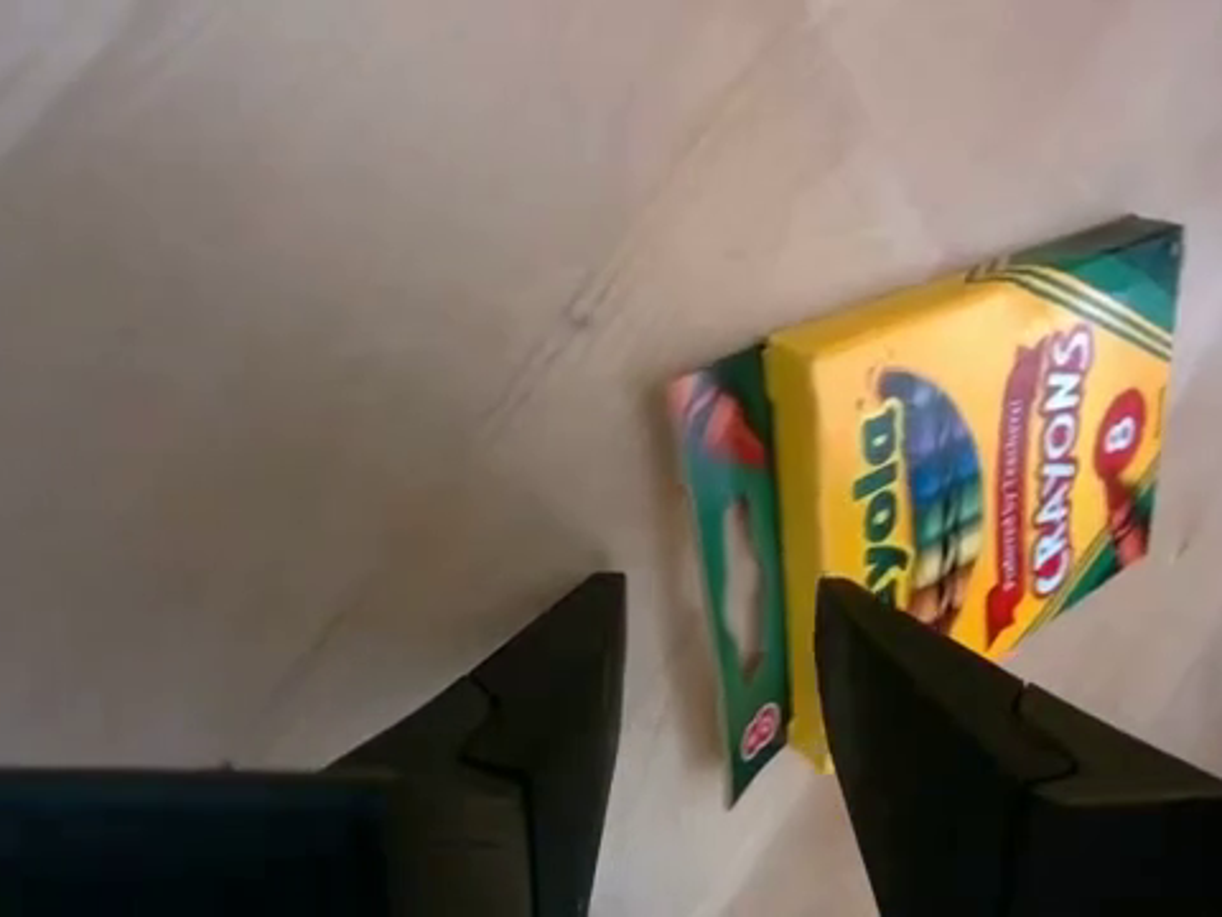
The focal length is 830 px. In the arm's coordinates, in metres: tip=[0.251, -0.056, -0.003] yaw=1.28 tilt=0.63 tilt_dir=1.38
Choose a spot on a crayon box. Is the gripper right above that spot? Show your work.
Crayon box: pixel (953, 497)
Going straight down, the gripper lands at: (691, 597)
Error right in the image ≈ 0.043 m
Error up in the image ≈ 0.009 m
Image right, in the arm's axes = (cos(yaw), sin(yaw)) = (cos(1.28), sin(1.28)) = (0.287, 0.958)
Image up, in the arm's axes = (-sin(yaw), cos(yaw)) = (-0.958, 0.287)
Move = error right × image right + error up × image up = 0.043 × (0.287, 0.958) + 0.009 × (-0.958, 0.287) = (0.004, 0.044) m
New position = tip + move = (0.251, -0.056) + (0.004, 0.044) = (0.255, -0.012) m
Distance to move = √(0.004² + 0.044²) = 0.044 m
Lined up (within 0.02 m)? 0.044 ≥ 0.02, so no
